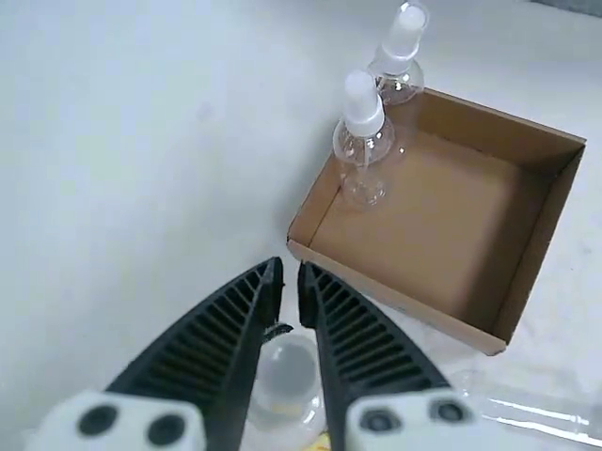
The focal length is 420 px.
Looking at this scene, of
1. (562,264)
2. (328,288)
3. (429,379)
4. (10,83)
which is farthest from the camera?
(10,83)

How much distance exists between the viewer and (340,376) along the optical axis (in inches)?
3.64

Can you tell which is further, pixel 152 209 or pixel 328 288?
pixel 152 209

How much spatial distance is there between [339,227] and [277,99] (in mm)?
155

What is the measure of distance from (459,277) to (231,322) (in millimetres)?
258

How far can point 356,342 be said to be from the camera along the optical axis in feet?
0.336

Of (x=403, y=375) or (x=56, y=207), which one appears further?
(x=56, y=207)

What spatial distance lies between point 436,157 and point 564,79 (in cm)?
13.8

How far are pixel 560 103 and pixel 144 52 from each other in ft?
1.394

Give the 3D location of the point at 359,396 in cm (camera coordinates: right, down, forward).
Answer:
(1.0, 3.5, 8.6)

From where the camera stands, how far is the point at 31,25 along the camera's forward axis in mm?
523

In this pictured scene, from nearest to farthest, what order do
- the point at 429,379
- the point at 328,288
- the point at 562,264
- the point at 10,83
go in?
the point at 429,379
the point at 328,288
the point at 562,264
the point at 10,83

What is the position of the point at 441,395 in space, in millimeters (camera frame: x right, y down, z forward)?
(25, 32, 81)

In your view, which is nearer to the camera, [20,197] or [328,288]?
[328,288]

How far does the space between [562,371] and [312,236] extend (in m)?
0.205

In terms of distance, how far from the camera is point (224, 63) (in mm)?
451

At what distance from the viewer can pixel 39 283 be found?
14.99 inches

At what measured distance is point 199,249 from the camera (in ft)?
1.218

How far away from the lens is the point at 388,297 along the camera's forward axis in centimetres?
30.8

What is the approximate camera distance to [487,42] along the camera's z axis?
407 millimetres

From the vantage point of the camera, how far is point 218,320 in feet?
0.347

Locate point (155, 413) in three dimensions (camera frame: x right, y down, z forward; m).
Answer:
(-0.026, 0.032, 0.073)

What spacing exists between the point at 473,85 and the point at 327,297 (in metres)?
0.342
